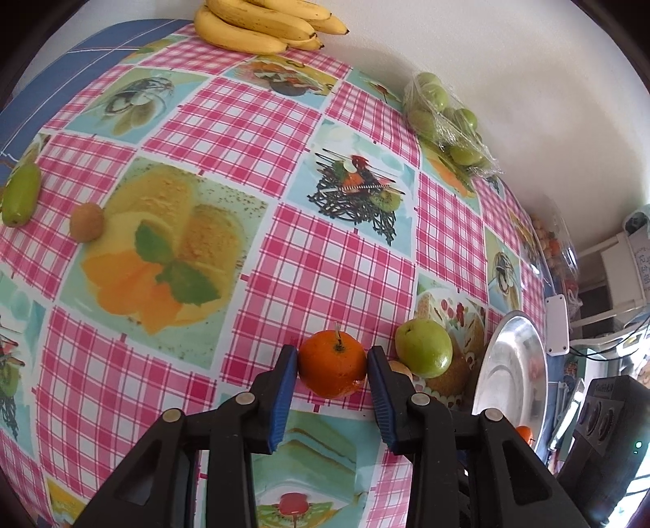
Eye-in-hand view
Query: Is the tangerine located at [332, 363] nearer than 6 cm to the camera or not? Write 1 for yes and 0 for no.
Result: 0
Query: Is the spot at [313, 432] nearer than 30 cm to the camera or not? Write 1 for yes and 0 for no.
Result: 1
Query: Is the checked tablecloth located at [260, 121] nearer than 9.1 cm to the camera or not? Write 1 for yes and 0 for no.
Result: 0
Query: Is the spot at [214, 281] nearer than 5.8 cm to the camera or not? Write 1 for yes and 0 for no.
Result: 0
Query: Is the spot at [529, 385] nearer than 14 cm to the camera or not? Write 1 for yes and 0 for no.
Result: 0
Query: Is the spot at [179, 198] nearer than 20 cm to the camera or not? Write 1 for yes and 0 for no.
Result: 1
